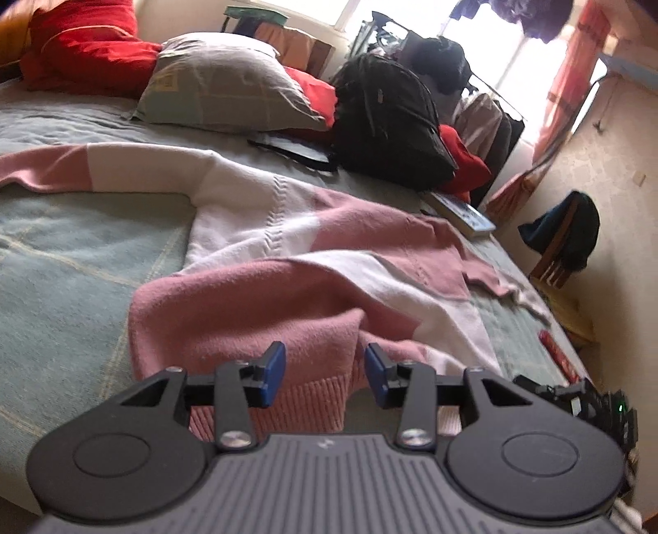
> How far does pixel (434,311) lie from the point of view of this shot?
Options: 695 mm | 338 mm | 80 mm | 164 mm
338 mm
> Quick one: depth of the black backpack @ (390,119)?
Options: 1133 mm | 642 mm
642 mm
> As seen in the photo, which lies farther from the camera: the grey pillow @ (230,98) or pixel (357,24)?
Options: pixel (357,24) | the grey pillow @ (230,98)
pixel (357,24)
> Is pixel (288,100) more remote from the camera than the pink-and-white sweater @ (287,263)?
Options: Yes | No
Yes
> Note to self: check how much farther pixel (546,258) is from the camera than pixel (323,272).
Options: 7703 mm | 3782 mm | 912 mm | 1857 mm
912 mm
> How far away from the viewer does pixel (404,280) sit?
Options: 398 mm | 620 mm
398 mm
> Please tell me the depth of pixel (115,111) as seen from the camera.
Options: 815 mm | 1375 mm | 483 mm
483 mm
